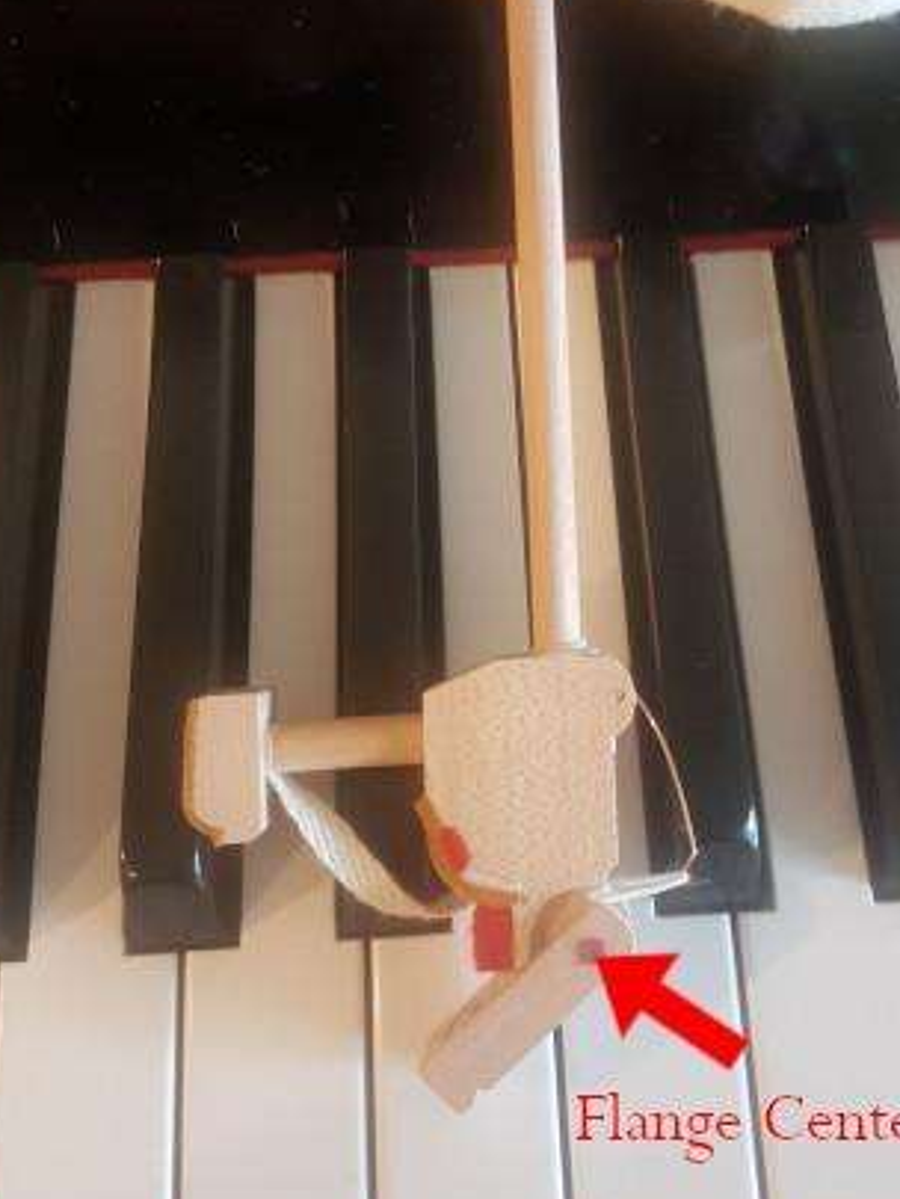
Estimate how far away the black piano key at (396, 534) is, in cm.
16.2
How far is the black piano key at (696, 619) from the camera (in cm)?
16.4
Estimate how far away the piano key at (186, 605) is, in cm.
16.1
